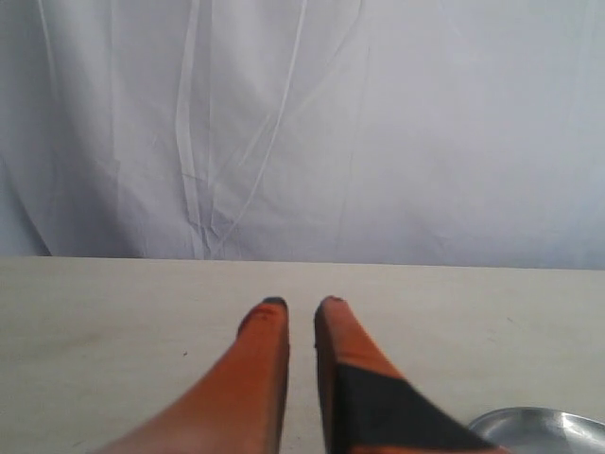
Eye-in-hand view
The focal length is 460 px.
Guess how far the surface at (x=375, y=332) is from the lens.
474 millimetres
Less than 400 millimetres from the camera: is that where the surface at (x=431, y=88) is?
no
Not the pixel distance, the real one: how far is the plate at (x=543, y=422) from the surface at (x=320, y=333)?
329 millimetres
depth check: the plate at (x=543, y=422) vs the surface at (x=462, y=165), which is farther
the surface at (x=462, y=165)
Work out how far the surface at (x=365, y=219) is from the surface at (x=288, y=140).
167 millimetres
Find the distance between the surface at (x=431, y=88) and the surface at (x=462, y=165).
127 millimetres
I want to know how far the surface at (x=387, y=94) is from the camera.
614 millimetres
